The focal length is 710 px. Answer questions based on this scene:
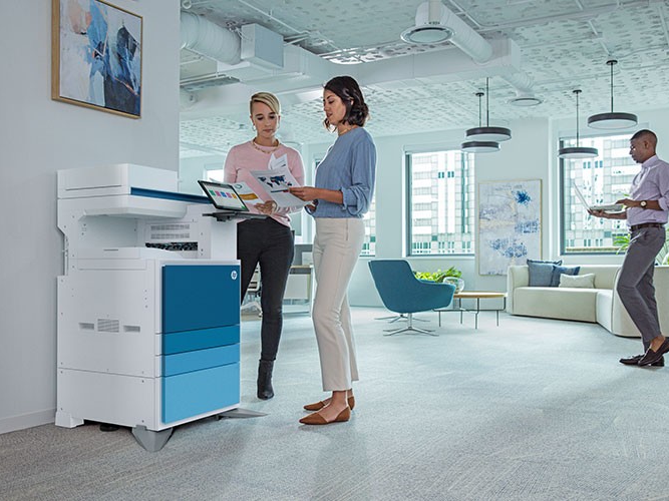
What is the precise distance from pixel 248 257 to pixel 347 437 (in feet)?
3.88

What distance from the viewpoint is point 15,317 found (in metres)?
3.25

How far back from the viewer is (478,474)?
253 centimetres

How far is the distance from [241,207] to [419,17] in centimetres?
339

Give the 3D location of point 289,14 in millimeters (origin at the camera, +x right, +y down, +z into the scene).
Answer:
(-439, -2301, 6887)

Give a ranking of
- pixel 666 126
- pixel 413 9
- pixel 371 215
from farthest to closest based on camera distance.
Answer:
pixel 371 215
pixel 666 126
pixel 413 9

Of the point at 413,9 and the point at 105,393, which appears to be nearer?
the point at 105,393

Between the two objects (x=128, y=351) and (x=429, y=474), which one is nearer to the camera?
(x=429, y=474)

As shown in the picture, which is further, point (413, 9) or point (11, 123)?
point (413, 9)

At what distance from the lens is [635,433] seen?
3.16m

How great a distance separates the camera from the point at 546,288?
10146 mm

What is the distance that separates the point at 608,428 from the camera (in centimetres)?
325

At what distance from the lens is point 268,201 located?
345 cm

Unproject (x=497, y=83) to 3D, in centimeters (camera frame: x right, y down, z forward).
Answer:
(216, -221, 936)

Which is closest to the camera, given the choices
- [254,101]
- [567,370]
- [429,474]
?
[429,474]

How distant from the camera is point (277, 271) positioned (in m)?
3.82

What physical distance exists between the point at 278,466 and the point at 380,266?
5.19 m

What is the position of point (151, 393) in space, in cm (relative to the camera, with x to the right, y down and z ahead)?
(-75, 59, 292)

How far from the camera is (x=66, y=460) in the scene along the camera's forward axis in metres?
2.70

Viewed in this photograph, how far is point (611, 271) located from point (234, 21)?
20.9 feet

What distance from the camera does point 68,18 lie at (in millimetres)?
3495

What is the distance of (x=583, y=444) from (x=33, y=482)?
2.14 m

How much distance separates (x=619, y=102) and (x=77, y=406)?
370 inches
